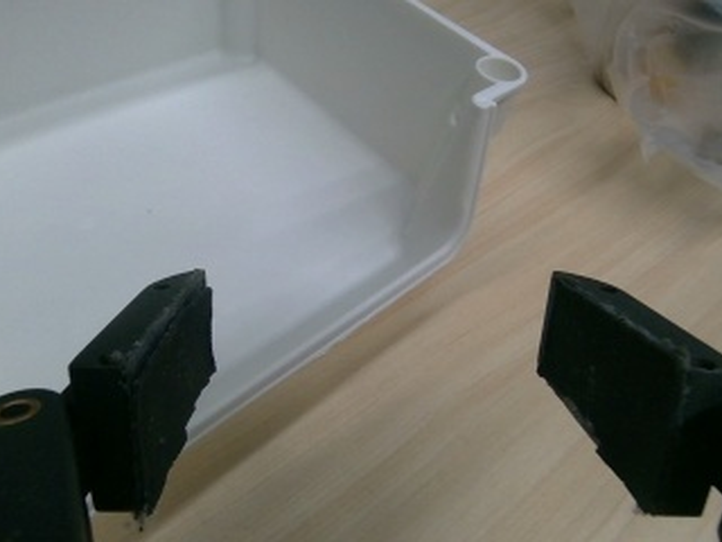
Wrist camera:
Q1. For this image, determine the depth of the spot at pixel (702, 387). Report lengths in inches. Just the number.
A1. 2.8

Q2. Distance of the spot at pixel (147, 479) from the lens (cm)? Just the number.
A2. 6.9

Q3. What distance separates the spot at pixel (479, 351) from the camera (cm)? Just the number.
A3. 20.6

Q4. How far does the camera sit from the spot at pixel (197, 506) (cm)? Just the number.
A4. 15.6

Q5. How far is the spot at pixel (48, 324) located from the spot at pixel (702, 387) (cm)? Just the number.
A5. 20.2

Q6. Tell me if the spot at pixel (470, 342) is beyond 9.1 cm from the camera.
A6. yes

